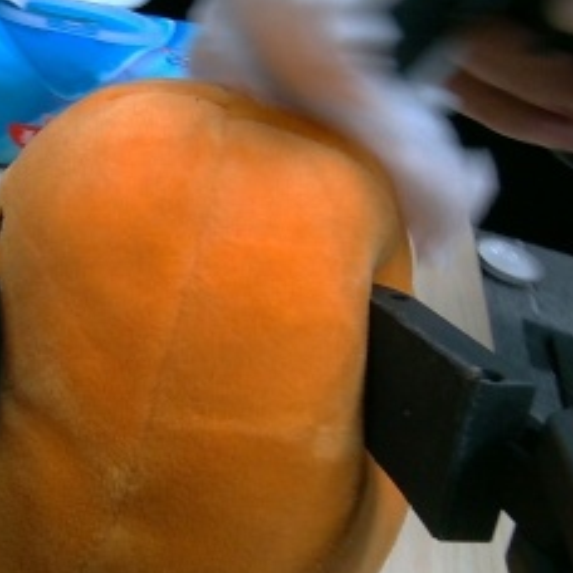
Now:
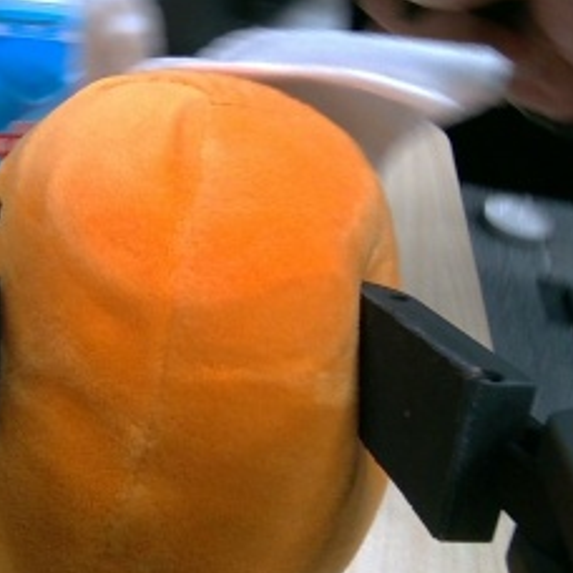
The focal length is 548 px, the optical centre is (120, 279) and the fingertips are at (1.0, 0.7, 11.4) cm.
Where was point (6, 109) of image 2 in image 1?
[38, 101]
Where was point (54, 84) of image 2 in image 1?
[88, 81]
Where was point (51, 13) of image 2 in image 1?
[86, 11]
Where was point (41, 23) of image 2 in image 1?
[77, 20]
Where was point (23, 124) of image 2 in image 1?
[53, 118]
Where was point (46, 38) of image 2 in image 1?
[84, 35]
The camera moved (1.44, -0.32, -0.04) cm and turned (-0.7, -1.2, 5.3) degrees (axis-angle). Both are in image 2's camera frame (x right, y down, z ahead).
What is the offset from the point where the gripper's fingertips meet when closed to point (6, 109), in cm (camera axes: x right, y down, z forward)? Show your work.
Match in image 1: (38, 101)
Lens distortion: small
Without the rotation = (38, 101) rotated by (0.7, 1.2, -5.3) degrees = (33, 102)
Disparity in x = 33 - 6 = 27 px
Pixels from centre = 33 - 120 = -87 px
Depth = (focal length * move right - pixels from centre * move ahead) / disparity = (548 * 1.44 - (-87) * (-0.04)) / 27 = (789.12 - 3.48) / 27 = 785.64 / 27 = 29.1 cm
Right of the camera = (x - centre x) * depth / focal length = (6 - 120) * 29.1 / 548 = -6.1 cm
Down from the camera = (y - centre y) * depth / focal length = (109 - 279) * 29.1 / 548 = -9.0 cm
Offset = (right, down, depth) - fingertips = (-6.1, -9.0, 29.1) - (1.0, 0.7, 11.4) = (-7.1, -9.7, 17.7) cm
Would the fingertips close on that exact spot? no
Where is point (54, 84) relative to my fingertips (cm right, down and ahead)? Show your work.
Match in image 1: (88, 81)
Lens distortion: small
Without the rotation = (88, 81) rotated by (0.7, 1.2, -5.3) degrees = (81, 77)
Disparity in x = 81 - 54 = 27 px
Pixels from centre = 81 - 120 = -39 px
Depth = (focal length * move right - pixels from centre * move ahead) / disparity = (548 * 1.44 - (-39) * (-0.04)) / 27 = (789.12 - 1.56) / 27 = 787.56 / 27 = 29.2 cm
Right of the camera = (x - centre x) * depth / focal length = (54 - 120) * 29.2 / 548 = -3.5 cm
Down from the camera = (y - centre y) * depth / focal length = (84 - 279) * 29.2 / 548 = -10.4 cm
Offset = (right, down, depth) - fingertips = (-3.5, -10.4, 29.2) - (1.0, 0.7, 11.4) = (-4.5, -11.1, 17.8) cm
Would the fingertips close on that exact spot? no
